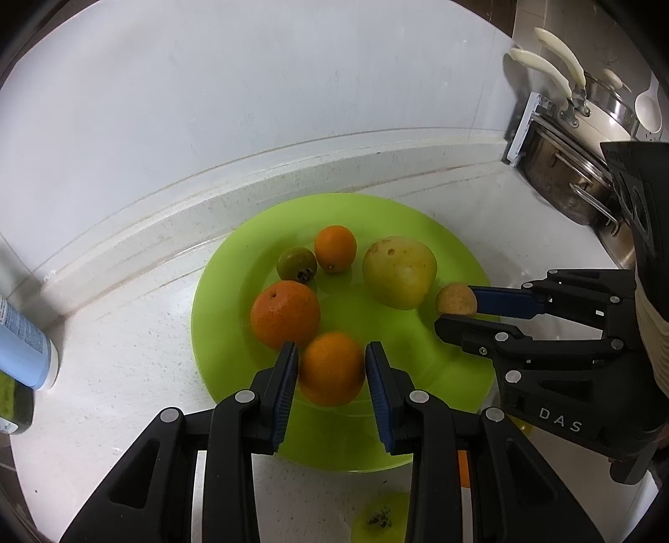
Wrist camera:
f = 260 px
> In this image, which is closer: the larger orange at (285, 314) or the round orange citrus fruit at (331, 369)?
the round orange citrus fruit
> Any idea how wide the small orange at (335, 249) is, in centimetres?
around 3.1 cm
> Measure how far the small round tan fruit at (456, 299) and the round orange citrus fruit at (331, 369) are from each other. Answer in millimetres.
around 88 mm
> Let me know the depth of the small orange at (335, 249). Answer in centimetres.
around 18.1 cm
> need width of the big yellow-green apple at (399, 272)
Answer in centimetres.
around 4.7 cm
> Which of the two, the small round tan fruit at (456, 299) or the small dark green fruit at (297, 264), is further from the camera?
the small dark green fruit
